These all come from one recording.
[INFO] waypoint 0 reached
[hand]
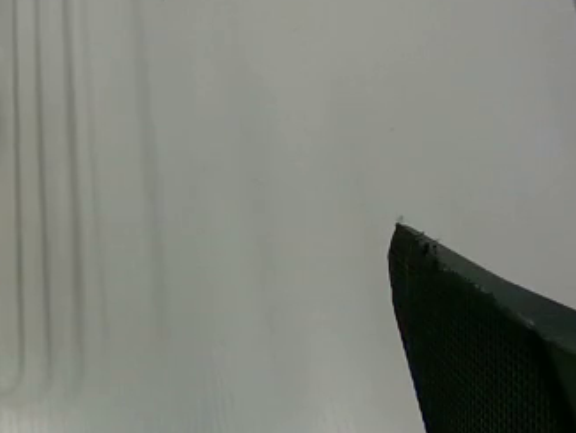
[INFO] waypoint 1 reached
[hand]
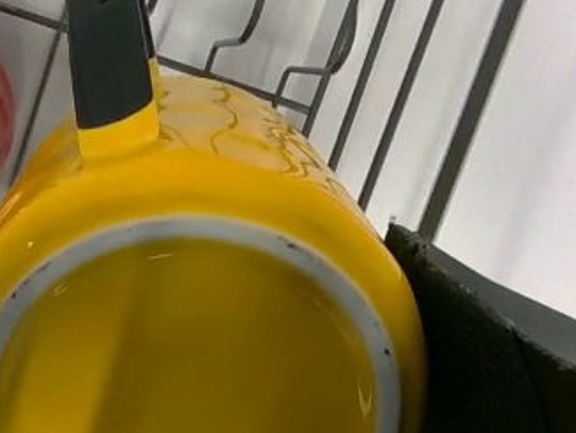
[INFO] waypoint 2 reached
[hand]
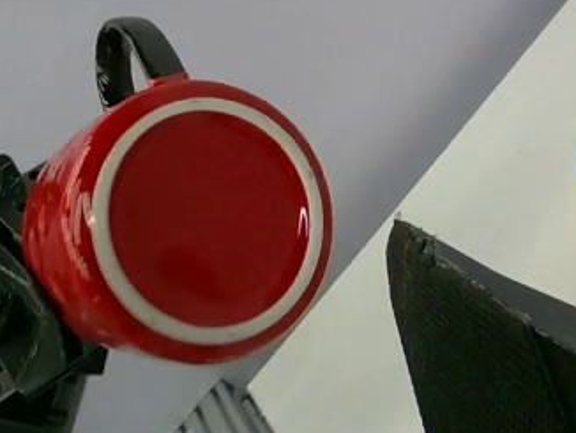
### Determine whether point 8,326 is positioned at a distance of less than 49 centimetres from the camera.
yes

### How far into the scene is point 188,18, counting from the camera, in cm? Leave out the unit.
74.1

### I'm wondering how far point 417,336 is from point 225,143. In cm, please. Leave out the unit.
7.7

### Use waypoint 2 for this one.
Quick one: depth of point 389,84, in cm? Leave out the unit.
85.7

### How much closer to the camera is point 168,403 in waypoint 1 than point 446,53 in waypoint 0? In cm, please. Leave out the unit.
37.5

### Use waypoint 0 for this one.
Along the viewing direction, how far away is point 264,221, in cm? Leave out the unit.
44.7

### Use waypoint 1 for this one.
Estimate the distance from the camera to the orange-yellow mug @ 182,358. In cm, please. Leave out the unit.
10.7

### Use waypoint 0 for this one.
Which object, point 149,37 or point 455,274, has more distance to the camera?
point 149,37

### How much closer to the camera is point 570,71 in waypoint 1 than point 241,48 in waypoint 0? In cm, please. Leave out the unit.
15.4

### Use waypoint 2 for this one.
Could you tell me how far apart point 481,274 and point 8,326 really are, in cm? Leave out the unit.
20.4

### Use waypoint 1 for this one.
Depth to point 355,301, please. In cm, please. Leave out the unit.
10.5

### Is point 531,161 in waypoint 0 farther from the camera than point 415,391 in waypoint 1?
yes

